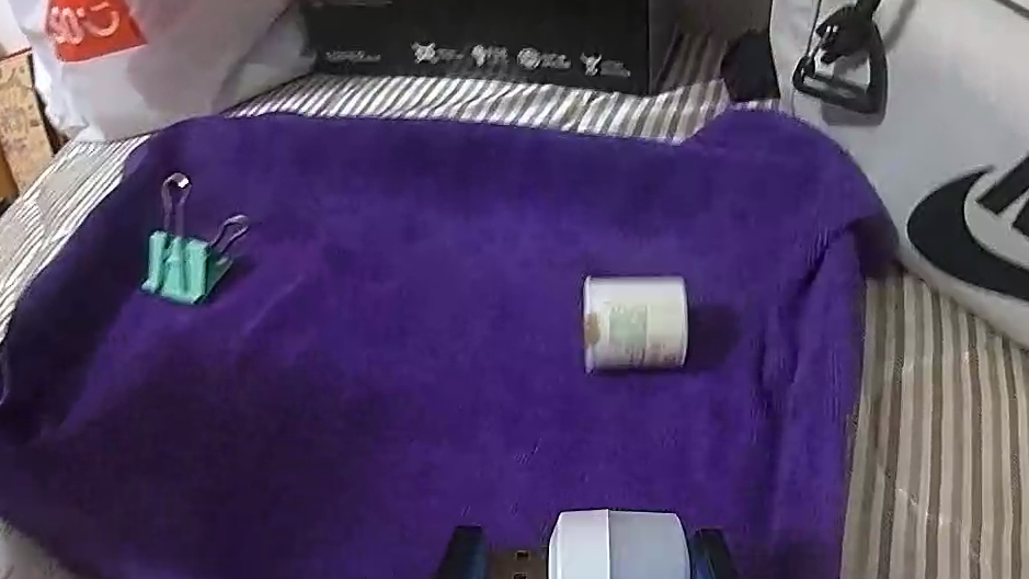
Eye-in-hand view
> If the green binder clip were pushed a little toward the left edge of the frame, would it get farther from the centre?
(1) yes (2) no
1
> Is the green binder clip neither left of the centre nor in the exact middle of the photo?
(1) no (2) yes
1
